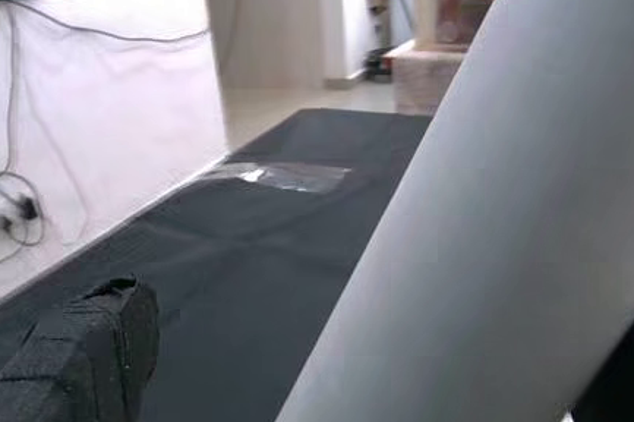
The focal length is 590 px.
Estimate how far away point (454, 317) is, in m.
0.075
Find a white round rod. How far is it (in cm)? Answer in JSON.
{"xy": [605, 103], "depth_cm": 6.7}
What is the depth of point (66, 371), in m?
0.070
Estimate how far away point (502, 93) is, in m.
0.073
